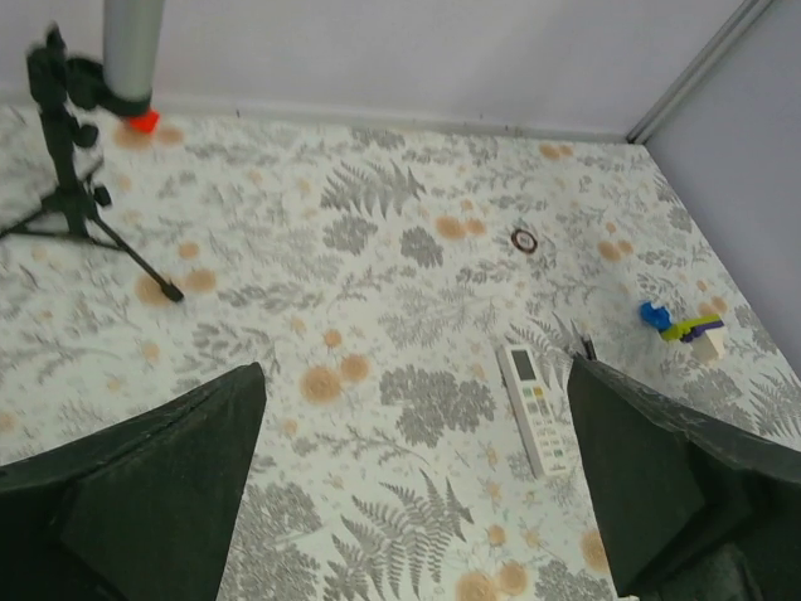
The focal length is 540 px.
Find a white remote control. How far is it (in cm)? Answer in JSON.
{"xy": [527, 392], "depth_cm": 59.8}
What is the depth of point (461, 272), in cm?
67.9
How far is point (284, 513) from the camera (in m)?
0.457
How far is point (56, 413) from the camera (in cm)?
43.3
